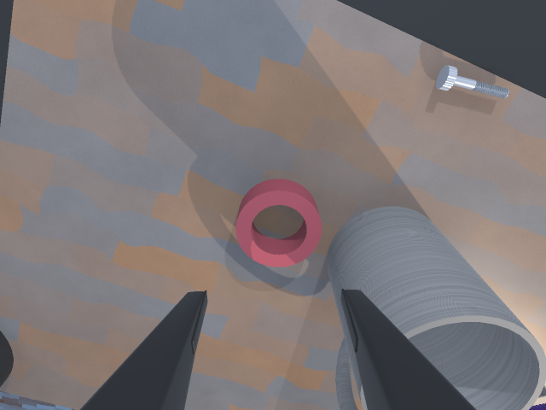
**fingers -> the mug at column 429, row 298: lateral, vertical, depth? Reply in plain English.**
To get to the mug at column 429, row 298: 6.2 centimeters to the right, 1.0 centimeters down and 1.1 centimeters forward.

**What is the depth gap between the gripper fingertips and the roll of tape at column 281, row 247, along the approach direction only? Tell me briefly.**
8.8 centimeters or so.

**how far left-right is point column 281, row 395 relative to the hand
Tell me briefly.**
Something like 0.7 centimeters to the right.

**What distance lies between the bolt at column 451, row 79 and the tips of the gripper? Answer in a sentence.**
The fingertips are 14.1 centimeters from the bolt at column 451, row 79.

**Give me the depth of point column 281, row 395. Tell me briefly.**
Roughly 29.3 centimeters from the viewpoint.

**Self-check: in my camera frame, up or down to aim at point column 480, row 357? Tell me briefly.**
Direction: down.

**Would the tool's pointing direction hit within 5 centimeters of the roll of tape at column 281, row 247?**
yes

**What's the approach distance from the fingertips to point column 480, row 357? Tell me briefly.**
Point column 480, row 357: 3.1 centimeters.

